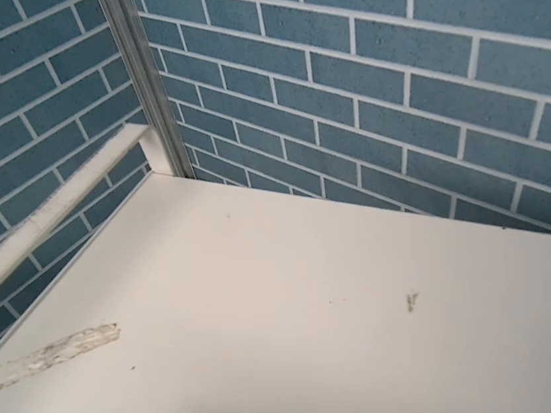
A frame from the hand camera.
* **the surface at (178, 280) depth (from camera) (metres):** 0.17
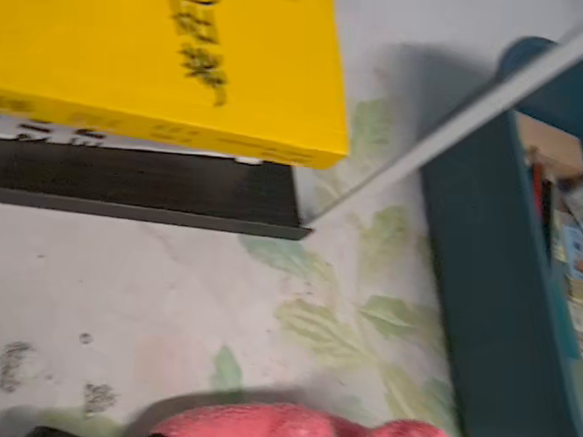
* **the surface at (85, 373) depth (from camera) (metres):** 0.23
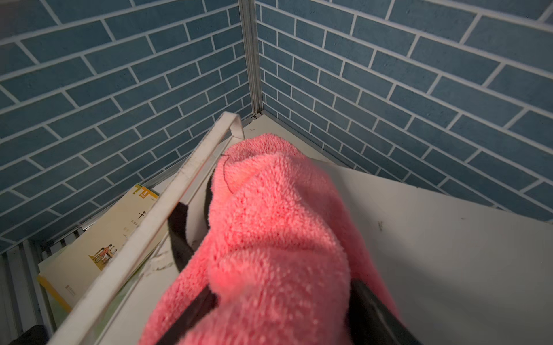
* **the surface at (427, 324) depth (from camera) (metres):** 0.11
